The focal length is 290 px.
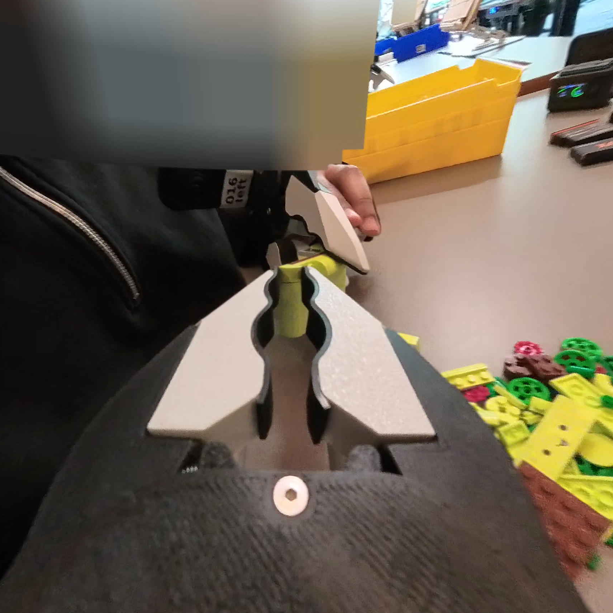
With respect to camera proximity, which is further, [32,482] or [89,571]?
[32,482]

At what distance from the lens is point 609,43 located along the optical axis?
43.7cm

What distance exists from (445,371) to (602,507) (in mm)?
92

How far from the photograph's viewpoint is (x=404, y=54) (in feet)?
5.199

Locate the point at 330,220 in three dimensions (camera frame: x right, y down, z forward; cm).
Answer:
(1.4, -5.3, 17.5)

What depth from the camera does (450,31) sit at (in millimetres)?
1014

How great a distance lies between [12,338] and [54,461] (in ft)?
0.222

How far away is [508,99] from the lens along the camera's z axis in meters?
0.379

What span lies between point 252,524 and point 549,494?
15.8 cm

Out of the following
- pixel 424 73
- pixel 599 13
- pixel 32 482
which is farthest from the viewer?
pixel 599 13

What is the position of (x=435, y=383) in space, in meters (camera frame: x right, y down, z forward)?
(0.033, 0.020, 0.078)

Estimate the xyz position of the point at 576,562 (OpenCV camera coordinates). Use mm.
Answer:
(108, 103, 128)

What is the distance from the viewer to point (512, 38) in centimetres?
103.1

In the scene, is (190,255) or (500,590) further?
(190,255)

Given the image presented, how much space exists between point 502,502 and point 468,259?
10.89 inches

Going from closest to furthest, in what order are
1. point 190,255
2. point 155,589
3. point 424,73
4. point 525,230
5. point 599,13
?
point 155,589 < point 190,255 < point 525,230 < point 424,73 < point 599,13

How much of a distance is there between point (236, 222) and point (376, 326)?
0.326 meters

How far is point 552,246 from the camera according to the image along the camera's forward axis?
273 millimetres

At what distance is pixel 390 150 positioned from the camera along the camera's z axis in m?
0.441

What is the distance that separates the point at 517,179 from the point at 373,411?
1.415 ft

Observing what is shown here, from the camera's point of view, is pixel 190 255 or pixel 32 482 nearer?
pixel 32 482

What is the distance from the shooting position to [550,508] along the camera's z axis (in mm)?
138

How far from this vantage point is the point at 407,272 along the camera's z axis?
30.2cm
